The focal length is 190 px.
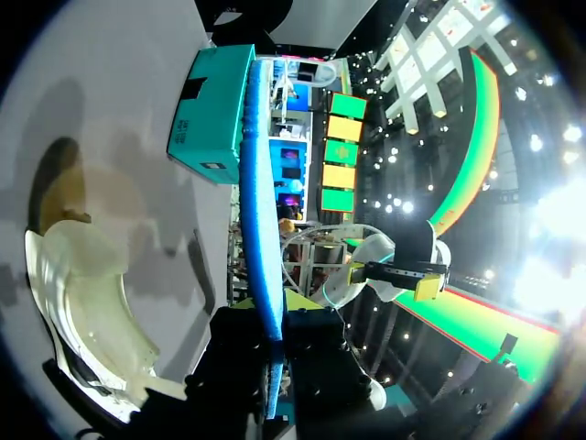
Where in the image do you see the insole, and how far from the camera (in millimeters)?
[259,192], 58 millimeters

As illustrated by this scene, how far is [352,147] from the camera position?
6422mm

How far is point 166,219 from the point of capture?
345 millimetres

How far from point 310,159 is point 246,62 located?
259.61 inches

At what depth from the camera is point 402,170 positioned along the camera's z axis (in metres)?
4.82

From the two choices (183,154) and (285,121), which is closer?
(183,154)

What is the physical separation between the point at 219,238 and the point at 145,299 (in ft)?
1.69

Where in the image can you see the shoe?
(83, 293)

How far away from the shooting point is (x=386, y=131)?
5241 mm

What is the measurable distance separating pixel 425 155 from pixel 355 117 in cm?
291.4

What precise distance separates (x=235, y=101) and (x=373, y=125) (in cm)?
717.2

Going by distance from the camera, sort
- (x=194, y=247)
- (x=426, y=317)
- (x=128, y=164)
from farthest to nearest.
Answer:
(x=426, y=317) > (x=194, y=247) > (x=128, y=164)

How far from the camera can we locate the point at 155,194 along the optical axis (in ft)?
0.97

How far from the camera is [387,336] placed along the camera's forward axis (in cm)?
435.8

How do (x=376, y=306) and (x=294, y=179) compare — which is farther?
(x=294, y=179)

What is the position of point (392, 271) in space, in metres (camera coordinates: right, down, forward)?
(0.161, 0.080, 0.257)

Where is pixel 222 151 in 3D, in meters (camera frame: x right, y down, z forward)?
(-0.116, -0.123, 0.325)

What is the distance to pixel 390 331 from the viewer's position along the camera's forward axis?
4342mm

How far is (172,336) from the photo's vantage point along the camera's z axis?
337 mm
